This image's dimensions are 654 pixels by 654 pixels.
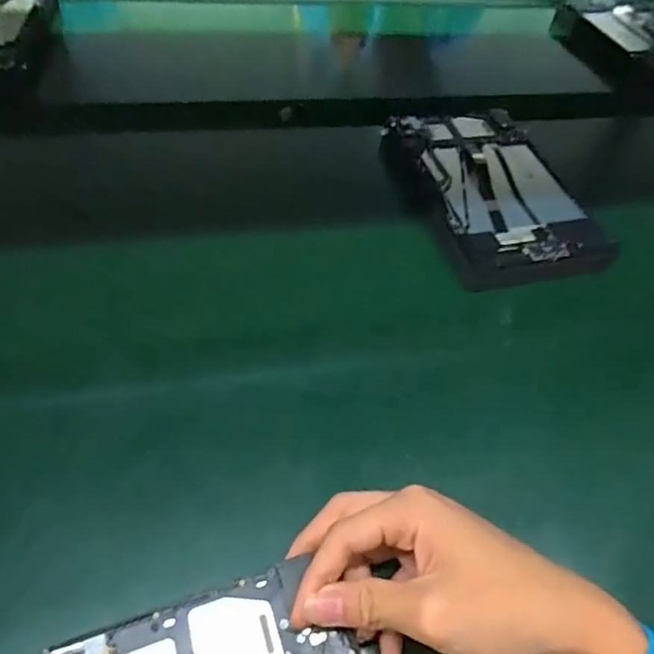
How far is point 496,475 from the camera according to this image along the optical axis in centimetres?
37.8

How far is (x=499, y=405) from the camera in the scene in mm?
409

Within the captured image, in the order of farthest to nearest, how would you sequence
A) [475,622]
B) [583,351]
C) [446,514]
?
[583,351], [446,514], [475,622]

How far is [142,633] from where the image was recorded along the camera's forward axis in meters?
0.28

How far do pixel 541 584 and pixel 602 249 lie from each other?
339 mm

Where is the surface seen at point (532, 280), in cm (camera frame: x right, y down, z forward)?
(18.3, -4.1, 47.8)

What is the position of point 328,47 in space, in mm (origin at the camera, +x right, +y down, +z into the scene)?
(3, -632, 1217)

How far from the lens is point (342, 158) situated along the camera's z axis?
655 mm

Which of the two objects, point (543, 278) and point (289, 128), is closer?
point (543, 278)

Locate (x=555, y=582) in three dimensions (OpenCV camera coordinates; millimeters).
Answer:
(112, 126, 265)

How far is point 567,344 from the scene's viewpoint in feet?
1.48

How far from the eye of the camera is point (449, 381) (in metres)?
0.42

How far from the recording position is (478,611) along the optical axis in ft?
0.83

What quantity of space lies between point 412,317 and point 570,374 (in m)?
0.14

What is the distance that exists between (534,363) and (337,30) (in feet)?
3.38

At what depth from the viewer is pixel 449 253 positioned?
0.49m

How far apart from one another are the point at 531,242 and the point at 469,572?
328 mm

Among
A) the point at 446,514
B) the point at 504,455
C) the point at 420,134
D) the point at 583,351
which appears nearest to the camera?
the point at 446,514

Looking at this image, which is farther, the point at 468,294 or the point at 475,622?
the point at 468,294

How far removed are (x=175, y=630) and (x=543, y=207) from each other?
0.47 m

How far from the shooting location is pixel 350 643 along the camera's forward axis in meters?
0.28

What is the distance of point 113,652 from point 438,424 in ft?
0.80

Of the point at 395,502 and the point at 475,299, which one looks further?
the point at 475,299
